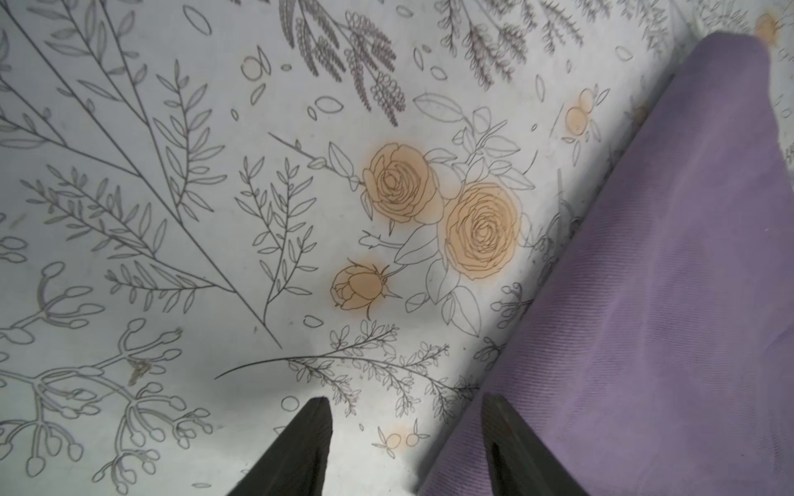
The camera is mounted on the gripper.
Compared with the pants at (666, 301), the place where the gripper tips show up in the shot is lower.
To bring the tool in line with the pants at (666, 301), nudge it right.
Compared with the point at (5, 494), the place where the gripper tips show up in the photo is higher.
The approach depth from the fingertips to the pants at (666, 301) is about 0.048 meters.
